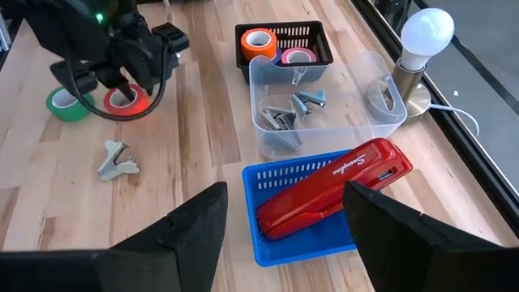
**From the camera's perspective, should a hand pushing the white lamp bulb sideways away from the gripper start on its left or right side?**
left

**If I add a logo on one half, which half keeps it off the red stapler, left or right?**
left

**Would a stick that only spans the distance from the camera to the orange roll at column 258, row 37 be long enough to touch the white lamp bulb from the camera?**
yes

**After trading the spots of the orange roll and the silver stapler remover, which way would the orange roll have moved in the picture, right or left?**
left

**If only the right half of the picture were blacked out, would the silver stapler remover be mostly blacked out too?**
no

**Camera's-eye view: which sideways move, left or right, would risk hitting the red stapler?**
right

